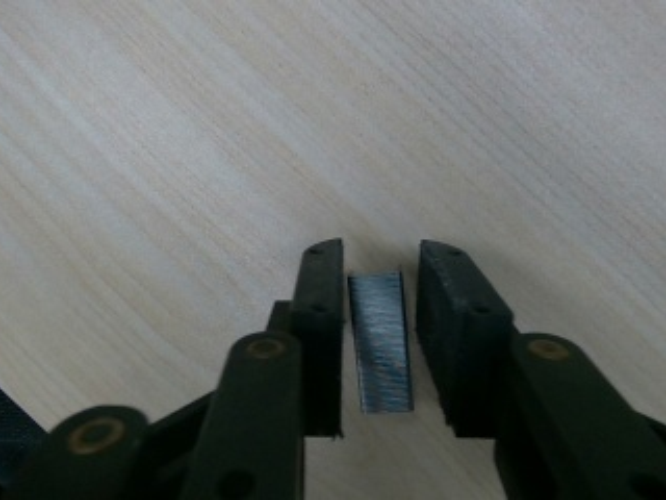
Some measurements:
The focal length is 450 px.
Camera-to-point (107, 330) range? (in centimeters) A rough figure will do. 13 cm
How distant is point (113, 67) from point (392, 207)? (in centimeters) A rough figure will do. 8 cm
Distance of point (90, 261) relative to point (107, 330)? (in centimeters) A rough figure will do. 2 cm
Is point (177, 392) further away from the camera than point (419, 48)? (Y/N) Y
Quick one: depth of point (113, 67)? (in centimeters) A rough figure will do. 12 cm
What depth would a depth sensor at the camera report for point (392, 207)? (in centimeters) A rough figure will do. 12 cm
